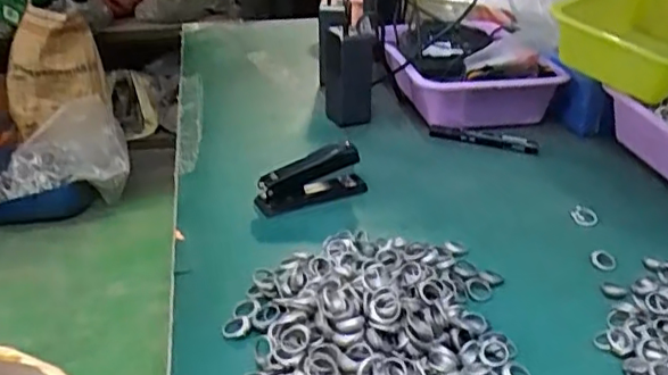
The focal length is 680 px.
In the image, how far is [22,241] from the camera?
2054 millimetres

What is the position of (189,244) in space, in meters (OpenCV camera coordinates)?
(-0.145, 0.058, 0.687)

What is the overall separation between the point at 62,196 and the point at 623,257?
1.810m

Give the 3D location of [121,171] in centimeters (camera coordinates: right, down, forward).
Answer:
(-66.0, -5.2, 212.3)

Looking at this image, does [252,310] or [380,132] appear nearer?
[252,310]

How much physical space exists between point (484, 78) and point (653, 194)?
25.8cm

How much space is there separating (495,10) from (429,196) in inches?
21.32

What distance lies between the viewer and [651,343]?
533 mm

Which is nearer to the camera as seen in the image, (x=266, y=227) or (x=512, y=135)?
(x=266, y=227)

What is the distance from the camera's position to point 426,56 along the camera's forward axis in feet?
3.323

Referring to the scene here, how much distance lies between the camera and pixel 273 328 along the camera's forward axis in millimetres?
536

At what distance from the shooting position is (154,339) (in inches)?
62.51

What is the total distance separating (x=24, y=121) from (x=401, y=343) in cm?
228.6

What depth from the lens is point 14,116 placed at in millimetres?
2468

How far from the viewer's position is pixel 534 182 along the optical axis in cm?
81.4

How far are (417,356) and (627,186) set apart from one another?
46.4 cm

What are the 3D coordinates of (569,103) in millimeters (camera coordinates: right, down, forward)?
(330, -117, 930)

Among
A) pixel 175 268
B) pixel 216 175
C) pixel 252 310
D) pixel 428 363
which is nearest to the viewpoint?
pixel 428 363

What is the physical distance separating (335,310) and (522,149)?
470 millimetres

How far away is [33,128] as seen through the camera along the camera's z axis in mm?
2437

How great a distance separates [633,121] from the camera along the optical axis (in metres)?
0.818

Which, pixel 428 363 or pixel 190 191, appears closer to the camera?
pixel 428 363

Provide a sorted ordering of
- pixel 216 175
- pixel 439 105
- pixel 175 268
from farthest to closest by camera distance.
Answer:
pixel 439 105 → pixel 216 175 → pixel 175 268
